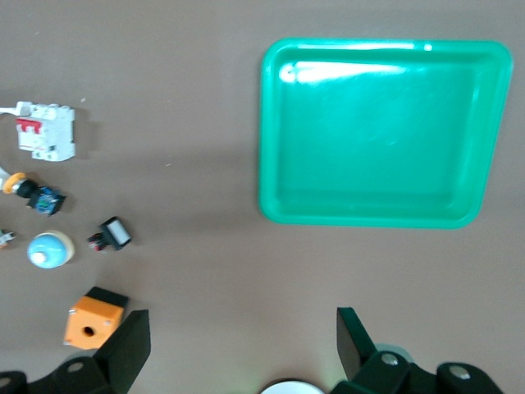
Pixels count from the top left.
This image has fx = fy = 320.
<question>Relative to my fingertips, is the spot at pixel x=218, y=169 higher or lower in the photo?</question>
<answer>higher</answer>
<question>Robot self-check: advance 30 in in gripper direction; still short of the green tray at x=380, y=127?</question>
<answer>nope</answer>
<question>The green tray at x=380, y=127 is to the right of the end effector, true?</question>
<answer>yep</answer>
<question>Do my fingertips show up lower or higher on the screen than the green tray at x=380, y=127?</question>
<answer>lower</answer>
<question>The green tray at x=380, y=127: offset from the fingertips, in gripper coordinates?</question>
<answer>right: 7.3 in / up: 5.0 in / forward: 12.6 in</answer>
